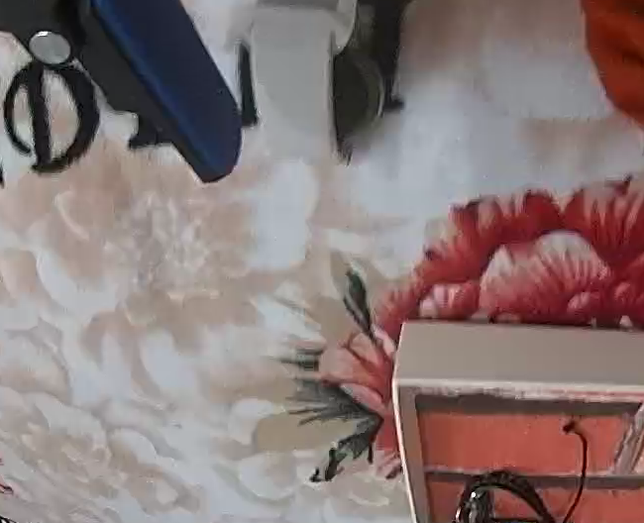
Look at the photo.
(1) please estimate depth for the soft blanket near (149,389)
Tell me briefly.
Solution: Looks like 0.335 metres.
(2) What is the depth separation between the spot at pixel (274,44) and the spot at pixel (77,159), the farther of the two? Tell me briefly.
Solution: Looks like 0.090 metres.
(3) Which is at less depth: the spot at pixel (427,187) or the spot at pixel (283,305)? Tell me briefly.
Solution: The spot at pixel (427,187) is nearer.
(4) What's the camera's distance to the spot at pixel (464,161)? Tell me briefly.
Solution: It's about 0.209 metres away.
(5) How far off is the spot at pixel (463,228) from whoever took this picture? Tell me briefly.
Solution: Maybe 0.229 metres.
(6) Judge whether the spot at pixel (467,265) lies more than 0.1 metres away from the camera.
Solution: yes
